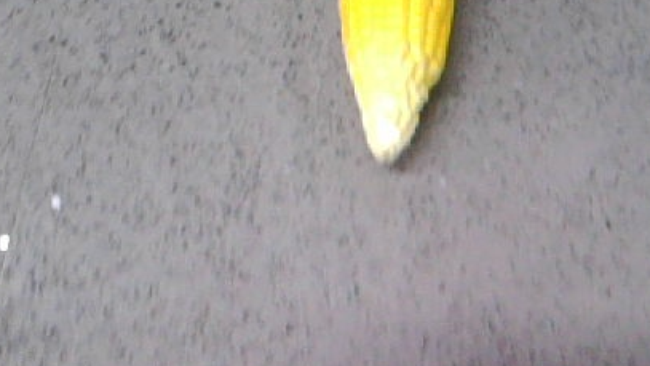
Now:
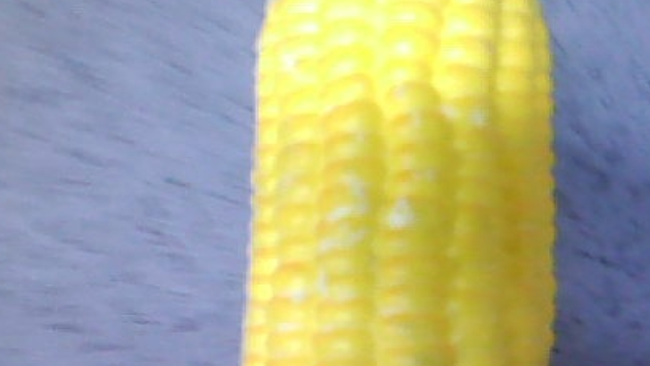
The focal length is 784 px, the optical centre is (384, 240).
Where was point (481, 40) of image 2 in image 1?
out of view
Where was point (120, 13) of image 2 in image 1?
out of view
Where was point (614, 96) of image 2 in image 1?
out of view
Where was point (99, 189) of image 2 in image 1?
out of view
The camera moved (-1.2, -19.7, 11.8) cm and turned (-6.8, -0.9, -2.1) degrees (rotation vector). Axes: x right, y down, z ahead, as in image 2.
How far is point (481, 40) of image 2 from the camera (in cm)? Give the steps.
Same point in image 1: out of view, so can't triangulate
Estimated depth ≈ 11.0 cm
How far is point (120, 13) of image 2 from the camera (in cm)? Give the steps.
Same point in image 1: out of view, so can't triangulate
Estimated depth ≈ 22.3 cm
